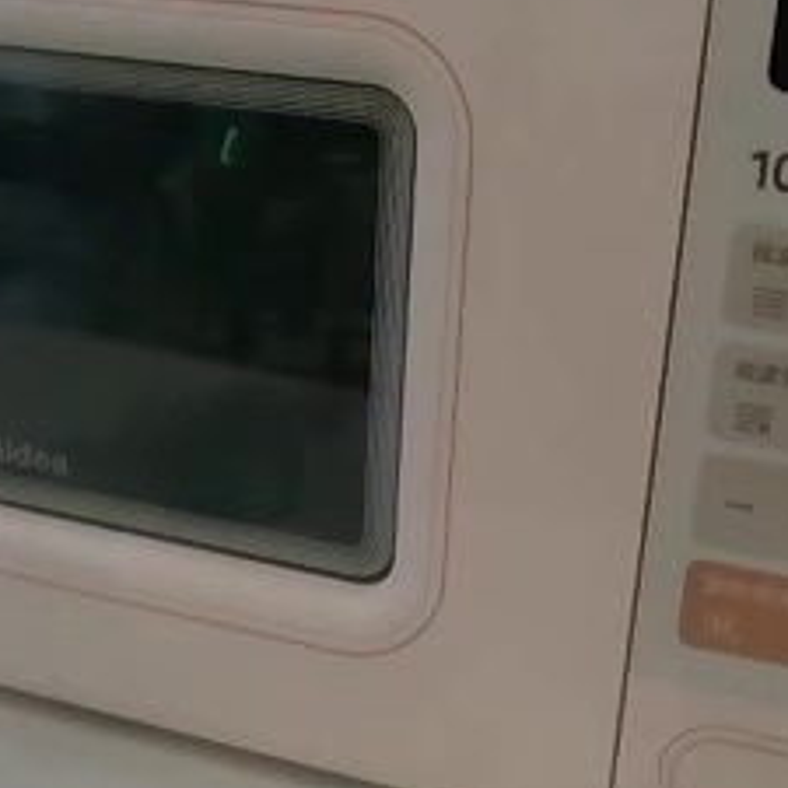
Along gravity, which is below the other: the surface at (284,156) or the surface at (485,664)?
The surface at (485,664)
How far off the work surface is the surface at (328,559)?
7.4 centimetres
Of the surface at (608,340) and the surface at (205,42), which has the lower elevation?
The surface at (608,340)
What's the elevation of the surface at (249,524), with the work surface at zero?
7.9 centimetres
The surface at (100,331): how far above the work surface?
12.5 centimetres
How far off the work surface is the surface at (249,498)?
8.6 centimetres
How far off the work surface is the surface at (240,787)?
0.0 centimetres
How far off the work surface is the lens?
23.5 centimetres
